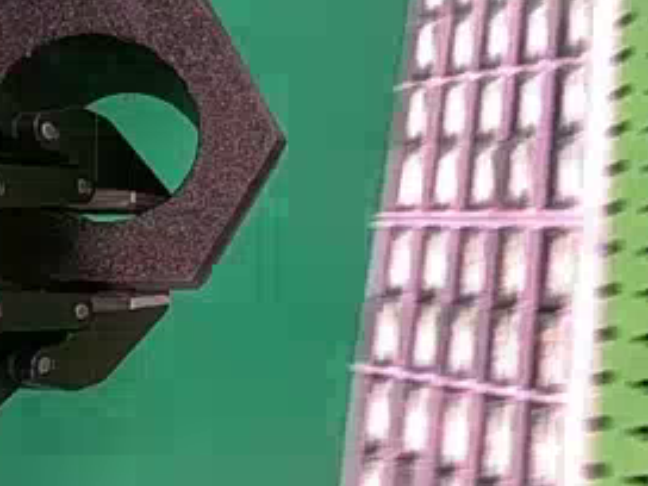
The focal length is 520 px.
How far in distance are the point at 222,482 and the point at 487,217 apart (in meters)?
0.34

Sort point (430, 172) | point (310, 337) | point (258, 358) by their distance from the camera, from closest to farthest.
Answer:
point (258, 358) → point (310, 337) → point (430, 172)

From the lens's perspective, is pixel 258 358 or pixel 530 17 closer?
pixel 258 358

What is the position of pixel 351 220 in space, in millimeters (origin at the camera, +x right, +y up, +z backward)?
(31, 24, -552)

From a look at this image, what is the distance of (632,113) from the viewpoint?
58.6cm

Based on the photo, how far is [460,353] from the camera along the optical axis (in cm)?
48.8

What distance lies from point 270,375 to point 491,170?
0.30 metres

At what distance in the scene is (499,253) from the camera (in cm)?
48.9

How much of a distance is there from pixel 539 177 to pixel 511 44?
160mm

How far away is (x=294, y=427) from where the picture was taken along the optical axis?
49.2cm

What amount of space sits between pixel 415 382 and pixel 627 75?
45.7 cm

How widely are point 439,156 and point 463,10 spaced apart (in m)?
0.18

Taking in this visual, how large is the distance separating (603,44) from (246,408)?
0.53 meters

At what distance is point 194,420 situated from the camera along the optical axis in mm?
427

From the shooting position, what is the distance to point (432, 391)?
49.7 cm

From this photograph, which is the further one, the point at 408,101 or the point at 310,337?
the point at 408,101

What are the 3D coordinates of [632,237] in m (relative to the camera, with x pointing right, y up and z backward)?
(0.354, 0.007, -0.555)

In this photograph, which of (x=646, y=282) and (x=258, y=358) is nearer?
(x=258, y=358)

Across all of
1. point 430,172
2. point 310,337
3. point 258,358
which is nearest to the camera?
point 258,358

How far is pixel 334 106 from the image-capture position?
530 mm

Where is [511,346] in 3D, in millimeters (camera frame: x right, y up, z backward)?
(175, -97, -463)

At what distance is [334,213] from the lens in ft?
1.75

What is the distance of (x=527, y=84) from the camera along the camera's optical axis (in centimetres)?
51.4
